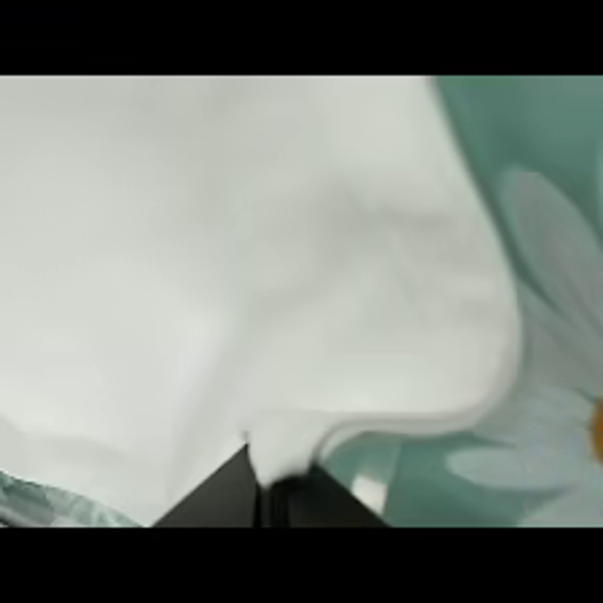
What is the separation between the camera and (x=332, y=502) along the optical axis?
14.2 cm

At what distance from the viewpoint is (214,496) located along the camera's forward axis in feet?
0.472
